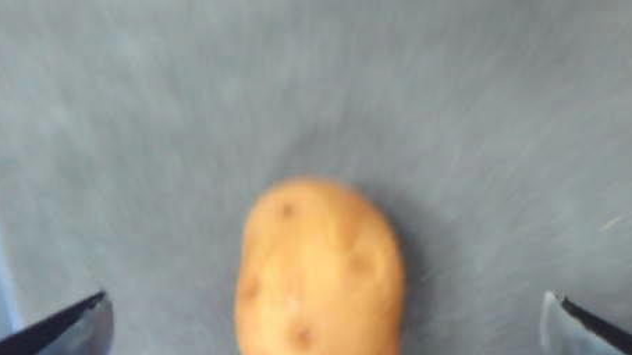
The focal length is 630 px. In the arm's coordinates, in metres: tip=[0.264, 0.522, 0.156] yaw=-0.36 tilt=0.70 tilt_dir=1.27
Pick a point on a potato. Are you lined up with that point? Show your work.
Potato: at (319, 300)
Going straight down, the gripper lands at: (348, 342)
Gap right in the image: about -0.009 m
Gap up in the image: about 0.014 m
Image right, in the arm's axes = (cos(yaw), sin(yaw)) = (cos(-0.36), sin(-0.36)) = (0.936, -0.352)
Image up, in the arm's axes = (-sin(yaw), cos(yaw)) = (0.352, 0.936)
Move = gap right * image right + gap up * image up = -0.009 * (0.936, -0.352) + 0.014 * (0.352, 0.936) = (-0.003, 0.016) m
Target = tip + move = (0.264, 0.522) + (-0.003, 0.016) = (0.261, 0.538) m
Length of the move = sqrt((-0.003)^2 + 0.016^2) = 0.016 m
Lined up (within 0.02 m)? 0.016 < 0.02, so yes
